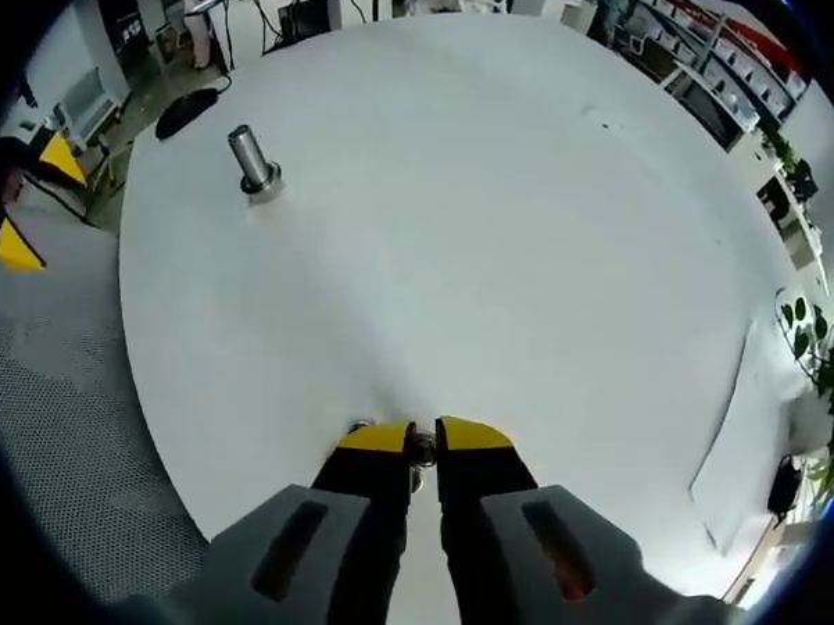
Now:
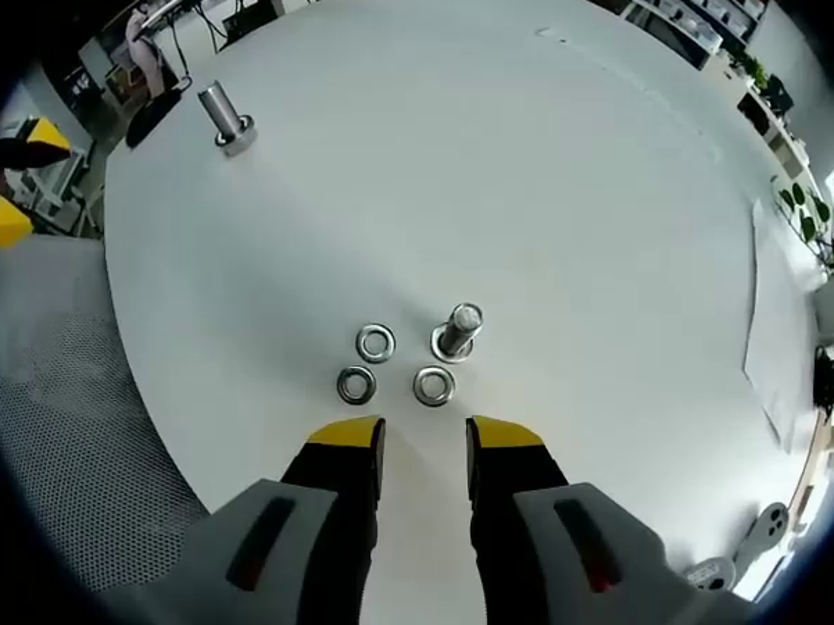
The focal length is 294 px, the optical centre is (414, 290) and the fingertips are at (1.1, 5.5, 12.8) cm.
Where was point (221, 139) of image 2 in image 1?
[247, 184]
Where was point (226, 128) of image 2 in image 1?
[254, 176]
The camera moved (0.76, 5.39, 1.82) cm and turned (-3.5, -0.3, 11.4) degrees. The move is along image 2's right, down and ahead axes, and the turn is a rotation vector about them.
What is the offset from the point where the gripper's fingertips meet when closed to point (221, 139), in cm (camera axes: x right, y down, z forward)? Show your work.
In image 1: (247, 184)
Lens distortion: too large to triangulate
Depth ≈ 17.9 cm
Right of the camera ≈ -15.9 cm
Down from the camera ≈ -12.4 cm
Offset = (right, down, depth) - fingertips = (-15.9, -12.4, 17.9) - (1.1, 5.5, 12.8) = (-17.0, -17.9, 5.1) cm
Between the fingers? no
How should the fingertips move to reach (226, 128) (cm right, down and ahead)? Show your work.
In image 1: (254, 176)
Lens distortion: too large to triangulate
Depth ≈ 16.9 cm
Right of the camera ≈ -14.7 cm
Down from the camera ≈ -12.7 cm
Offset = (right, down, depth) - fingertips = (-14.7, -12.7, 16.9) - (1.1, 5.5, 12.8) = (-15.8, -18.2, 4.1) cm
Between the fingers? no
